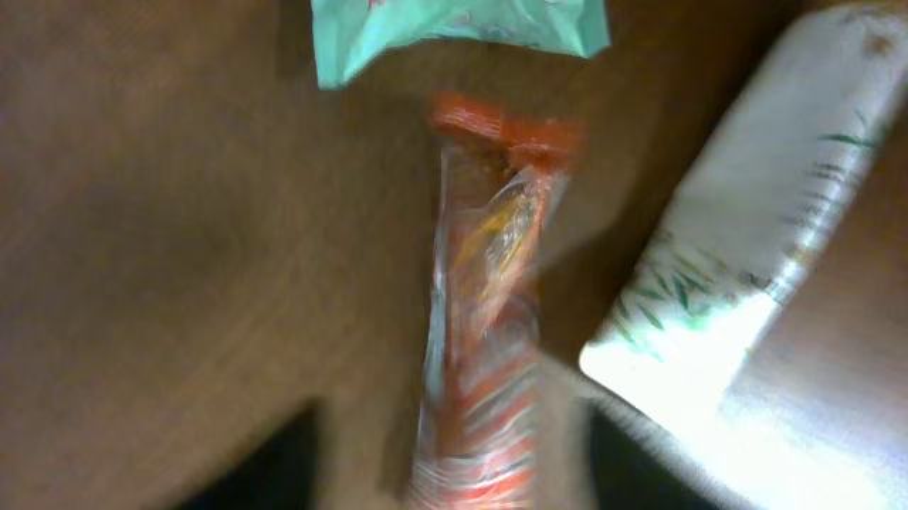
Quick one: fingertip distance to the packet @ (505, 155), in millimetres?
136
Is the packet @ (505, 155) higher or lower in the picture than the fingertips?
higher
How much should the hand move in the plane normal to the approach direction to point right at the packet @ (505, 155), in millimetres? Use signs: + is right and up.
24, 26
